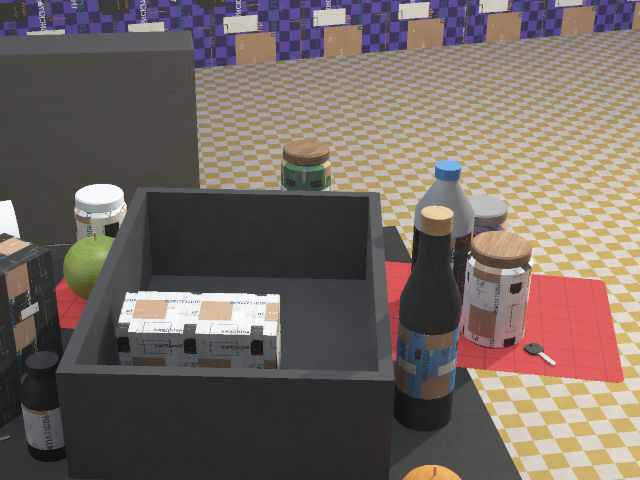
What depth would a depth sensor at the camera report for the bottle at (x=428, y=330)?
95.9cm.
Can you tell how far the jar at (x=496, y=289) is from the camera?
110.7cm.
What's the distance to the key at (x=539, y=351) from the camera position?
114.1cm.
what is distance of the box at (x=199, y=330) to the camera
100.3cm.
Please give distance of the bottle at (x=428, y=330) from the key at (x=539, y=351).
23.7cm.
Which has the larger depth value, the spot at (x=365, y=196) or the spot at (x=198, y=350)?
The spot at (x=365, y=196).
